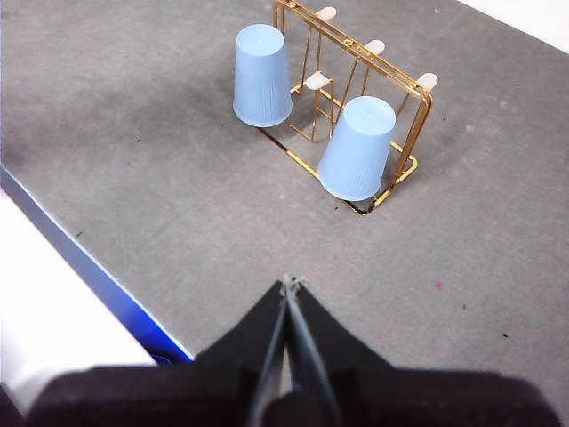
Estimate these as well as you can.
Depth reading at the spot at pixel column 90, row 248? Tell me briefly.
19.3 inches, roughly.
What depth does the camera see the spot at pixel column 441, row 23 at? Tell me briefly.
Maybe 28.5 inches.
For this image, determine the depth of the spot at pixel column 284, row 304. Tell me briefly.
4.3 inches or so.
